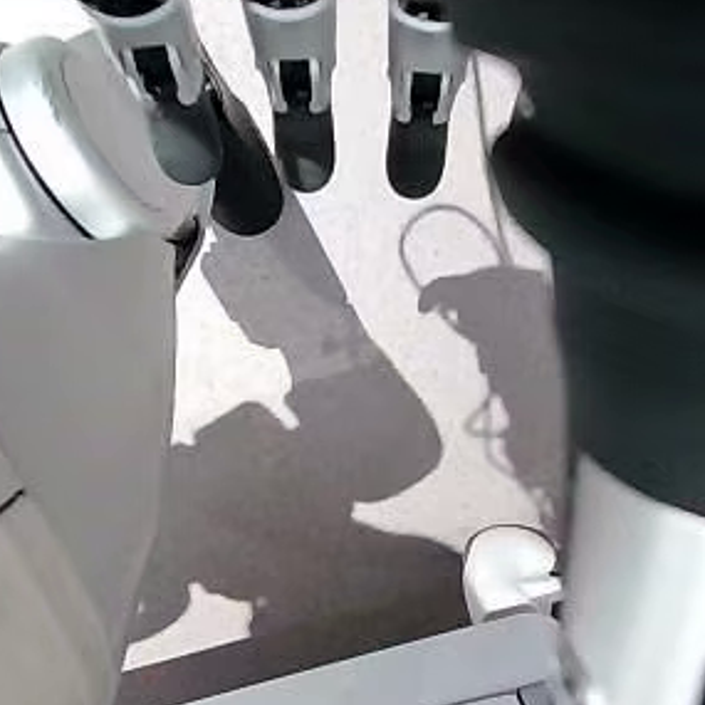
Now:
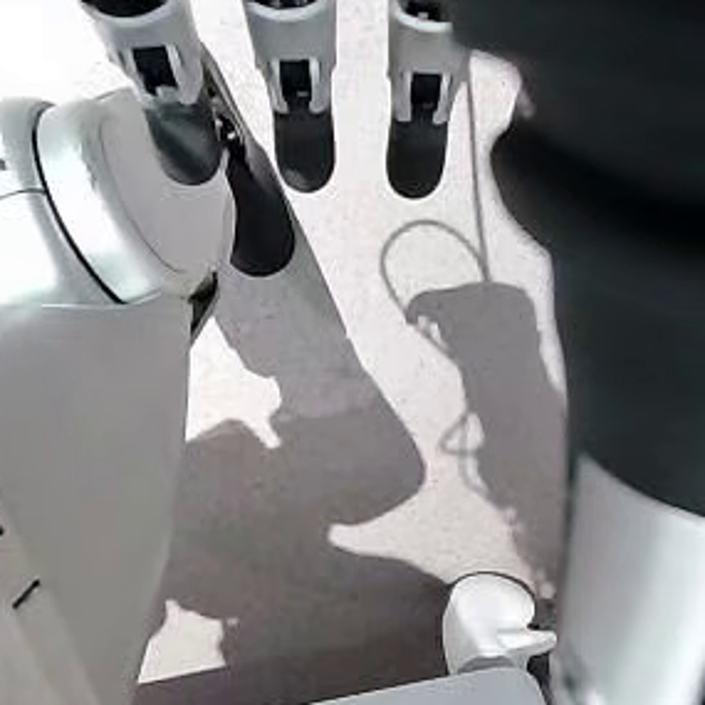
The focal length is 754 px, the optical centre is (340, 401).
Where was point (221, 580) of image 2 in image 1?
[239, 551]
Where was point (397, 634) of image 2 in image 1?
[419, 592]
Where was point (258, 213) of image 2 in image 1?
[248, 183]
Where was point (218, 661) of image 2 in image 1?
[243, 634]
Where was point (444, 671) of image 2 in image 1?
[467, 622]
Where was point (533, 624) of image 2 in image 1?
[554, 572]
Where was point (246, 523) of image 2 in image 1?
[258, 490]
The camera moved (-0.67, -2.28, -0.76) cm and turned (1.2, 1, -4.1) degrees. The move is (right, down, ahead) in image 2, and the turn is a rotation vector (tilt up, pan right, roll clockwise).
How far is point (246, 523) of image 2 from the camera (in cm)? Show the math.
Same point in image 1: (258, 490)
Lens distortion: small
Corrected for the turn = (258, 490) rotated by (-1.2, -1, 4.1) degrees = (238, 500)
Disparity in y = 500 − 523 = -23 px
Pixels from centre = 500 − 401 = 99 px
Depth = (focal length × move down − pixels from centre × move ahead) / disparity = (754 × (-2.28) − 99 × (-0.76)) / (-23) = (-1719.12 − (-75.24)) / (-23) = -1643.88 / (-23) = 71.5 cm
